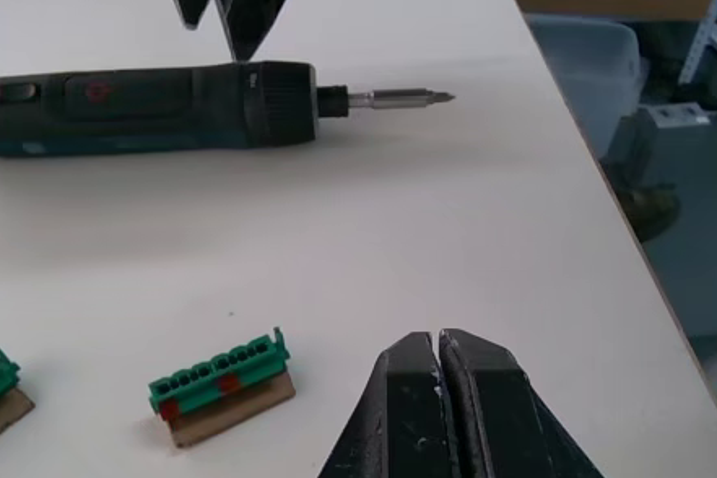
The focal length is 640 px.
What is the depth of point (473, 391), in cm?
7.4
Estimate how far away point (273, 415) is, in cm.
22.6
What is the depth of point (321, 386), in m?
0.23
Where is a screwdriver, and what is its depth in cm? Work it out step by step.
Location: (234, 104)
Opposite edges: (193, 67), (198, 148)
Apparent span = √((198 − 193)² + (148 − 67)²) = 81 px
Real span ≈ 3.8 cm
Depth = focal length × real span / apparent span = 640 × 3.8 / 81 = 30.0 cm
